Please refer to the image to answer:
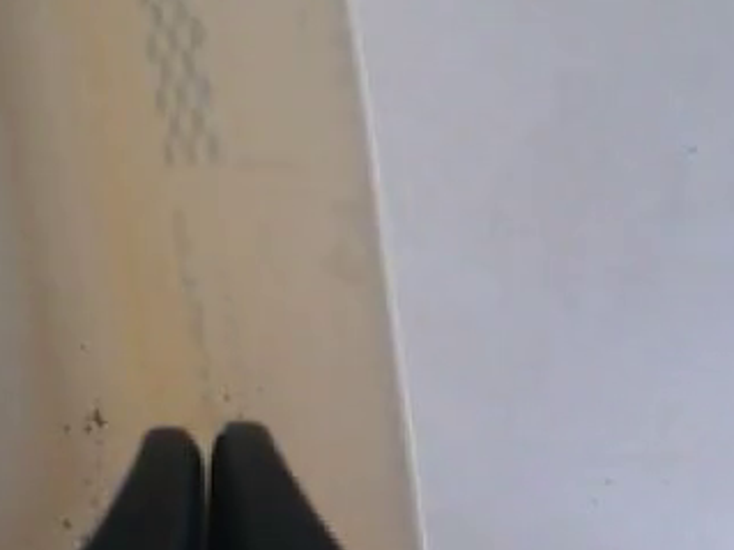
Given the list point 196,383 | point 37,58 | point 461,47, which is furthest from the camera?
point 461,47

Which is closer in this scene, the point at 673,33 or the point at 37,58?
the point at 37,58

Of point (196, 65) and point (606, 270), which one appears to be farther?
point (606, 270)

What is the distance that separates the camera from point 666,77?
420 millimetres

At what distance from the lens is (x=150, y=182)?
285 mm

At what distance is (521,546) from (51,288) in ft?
0.618

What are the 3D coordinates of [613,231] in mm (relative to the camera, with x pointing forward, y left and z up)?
(412, -85, 16)

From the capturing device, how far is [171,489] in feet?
0.328

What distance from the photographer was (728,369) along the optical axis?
44.1 cm

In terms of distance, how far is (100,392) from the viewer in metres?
0.309

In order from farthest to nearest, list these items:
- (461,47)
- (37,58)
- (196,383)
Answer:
(461,47) → (37,58) → (196,383)

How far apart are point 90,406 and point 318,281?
126 millimetres

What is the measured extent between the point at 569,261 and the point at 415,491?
9.6 cm

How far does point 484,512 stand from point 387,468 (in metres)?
0.041

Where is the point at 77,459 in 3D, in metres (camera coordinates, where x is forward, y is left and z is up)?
(0.312, 0.081, -0.052)

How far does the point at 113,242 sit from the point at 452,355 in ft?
0.431

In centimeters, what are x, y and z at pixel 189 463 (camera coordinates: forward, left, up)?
(10.6, 1.7, -1.8)

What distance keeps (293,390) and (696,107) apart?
26.4cm

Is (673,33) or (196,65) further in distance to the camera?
(673,33)

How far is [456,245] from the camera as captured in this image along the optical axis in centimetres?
38.1

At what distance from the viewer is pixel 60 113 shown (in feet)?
0.997

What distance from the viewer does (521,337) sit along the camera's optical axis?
1.298ft

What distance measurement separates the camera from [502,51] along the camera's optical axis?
0.386m
